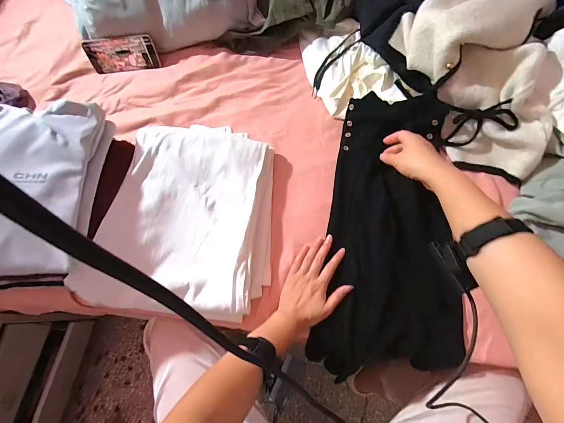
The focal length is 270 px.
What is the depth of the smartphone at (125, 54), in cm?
70.5
